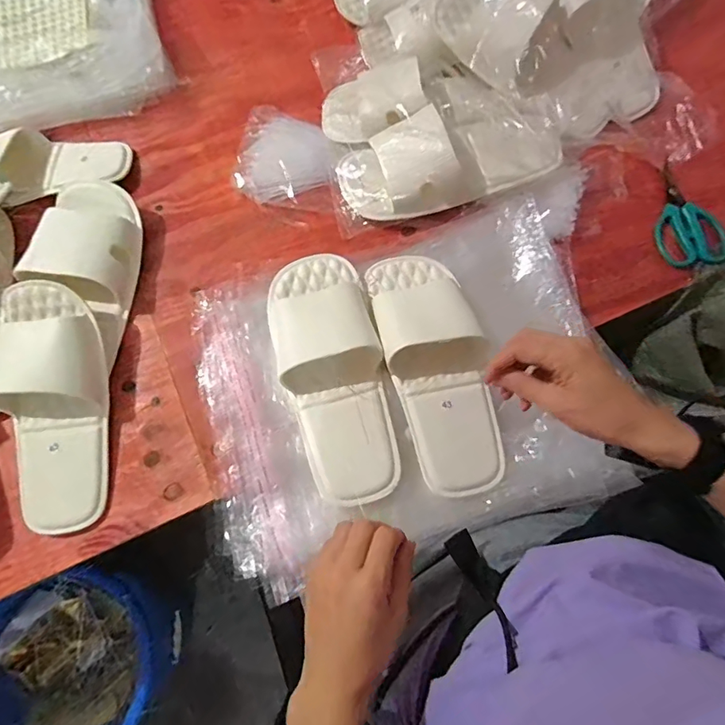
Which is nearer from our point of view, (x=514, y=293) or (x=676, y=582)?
(x=676, y=582)

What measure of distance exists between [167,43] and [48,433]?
23.07 inches

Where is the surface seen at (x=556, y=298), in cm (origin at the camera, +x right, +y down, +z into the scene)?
(22.0, -7.3, 53.2)

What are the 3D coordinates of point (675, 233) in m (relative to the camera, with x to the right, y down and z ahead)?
(0.388, -0.160, 0.581)

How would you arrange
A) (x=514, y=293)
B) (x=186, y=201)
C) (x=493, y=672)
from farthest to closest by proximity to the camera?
(x=186, y=201) > (x=514, y=293) > (x=493, y=672)

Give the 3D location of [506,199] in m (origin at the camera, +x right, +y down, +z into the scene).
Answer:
(0.174, -0.196, 0.564)

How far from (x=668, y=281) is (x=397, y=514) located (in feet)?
1.405

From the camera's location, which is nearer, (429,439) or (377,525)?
(377,525)

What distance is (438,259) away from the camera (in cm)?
55.6

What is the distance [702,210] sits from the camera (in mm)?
587

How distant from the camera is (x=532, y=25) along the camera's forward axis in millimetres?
557

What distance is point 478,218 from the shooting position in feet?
1.831

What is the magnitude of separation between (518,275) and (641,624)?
357 mm

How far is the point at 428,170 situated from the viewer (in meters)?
0.556

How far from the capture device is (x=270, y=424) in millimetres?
499

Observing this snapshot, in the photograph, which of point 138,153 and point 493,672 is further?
point 138,153

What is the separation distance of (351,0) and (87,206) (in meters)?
0.483

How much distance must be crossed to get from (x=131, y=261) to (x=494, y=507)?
49.9 cm

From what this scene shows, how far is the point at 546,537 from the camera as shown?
0.430 metres

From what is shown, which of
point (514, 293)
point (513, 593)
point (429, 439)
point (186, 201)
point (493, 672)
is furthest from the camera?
point (186, 201)

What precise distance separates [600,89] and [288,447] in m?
0.611

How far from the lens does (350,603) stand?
32.7 centimetres

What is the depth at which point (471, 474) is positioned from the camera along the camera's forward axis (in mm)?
480
